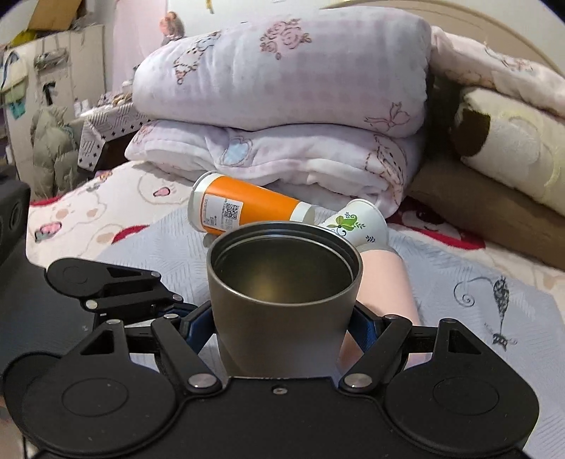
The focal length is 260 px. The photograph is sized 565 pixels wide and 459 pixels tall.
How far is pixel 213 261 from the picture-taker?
120 mm

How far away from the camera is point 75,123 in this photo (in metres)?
0.932

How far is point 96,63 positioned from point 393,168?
2.947m

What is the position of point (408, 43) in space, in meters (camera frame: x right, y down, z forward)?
(0.161, -0.258, 0.231)

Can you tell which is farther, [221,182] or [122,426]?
[221,182]

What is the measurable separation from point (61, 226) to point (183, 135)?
315mm

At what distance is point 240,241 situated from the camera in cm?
13.9

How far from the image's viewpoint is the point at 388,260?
0.676ft

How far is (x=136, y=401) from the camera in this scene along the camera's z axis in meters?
0.044

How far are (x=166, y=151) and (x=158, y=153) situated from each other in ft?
0.105

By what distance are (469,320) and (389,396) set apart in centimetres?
24.2

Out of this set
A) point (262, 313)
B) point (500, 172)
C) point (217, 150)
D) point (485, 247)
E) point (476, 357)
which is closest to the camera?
point (476, 357)

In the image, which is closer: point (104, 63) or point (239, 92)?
point (239, 92)

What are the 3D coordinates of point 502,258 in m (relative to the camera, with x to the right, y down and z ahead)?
(0.359, 0.021, 0.316)

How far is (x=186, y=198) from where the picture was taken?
482 mm

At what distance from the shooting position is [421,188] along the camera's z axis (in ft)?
1.246

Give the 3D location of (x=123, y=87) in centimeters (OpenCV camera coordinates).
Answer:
(-97.4, -97.3, 117.1)

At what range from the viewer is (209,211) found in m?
0.294

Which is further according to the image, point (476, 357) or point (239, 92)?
point (239, 92)

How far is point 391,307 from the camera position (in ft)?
0.556

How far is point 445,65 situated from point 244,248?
445 mm

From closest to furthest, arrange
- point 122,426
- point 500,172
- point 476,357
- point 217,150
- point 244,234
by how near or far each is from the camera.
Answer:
point 122,426
point 476,357
point 244,234
point 500,172
point 217,150

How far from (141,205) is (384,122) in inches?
17.75
